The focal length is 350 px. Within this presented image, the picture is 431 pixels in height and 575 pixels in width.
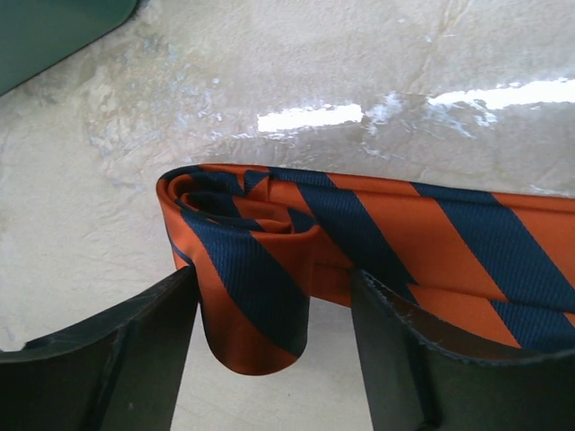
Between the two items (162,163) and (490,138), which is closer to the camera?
(490,138)

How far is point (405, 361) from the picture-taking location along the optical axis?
0.261ft

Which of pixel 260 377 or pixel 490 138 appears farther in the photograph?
pixel 260 377

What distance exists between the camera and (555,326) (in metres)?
0.12

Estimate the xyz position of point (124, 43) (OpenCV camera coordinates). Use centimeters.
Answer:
(-8.6, -8.9, 17.6)

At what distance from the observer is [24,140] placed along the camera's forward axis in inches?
8.66

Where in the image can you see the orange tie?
(269, 261)

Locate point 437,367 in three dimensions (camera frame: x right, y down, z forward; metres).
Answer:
(0.026, 0.027, 0.063)

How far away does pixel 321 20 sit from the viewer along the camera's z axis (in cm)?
13.8

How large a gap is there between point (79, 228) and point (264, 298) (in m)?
0.16

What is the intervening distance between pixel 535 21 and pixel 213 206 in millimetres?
133

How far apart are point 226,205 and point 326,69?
0.228ft

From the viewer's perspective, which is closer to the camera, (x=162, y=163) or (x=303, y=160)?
(x=303, y=160)

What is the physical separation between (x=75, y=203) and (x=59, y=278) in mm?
61

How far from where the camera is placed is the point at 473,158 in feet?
0.42

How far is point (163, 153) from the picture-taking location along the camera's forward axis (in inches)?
7.14

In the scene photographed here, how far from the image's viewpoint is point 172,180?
0.15m

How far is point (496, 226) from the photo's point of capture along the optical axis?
0.403ft
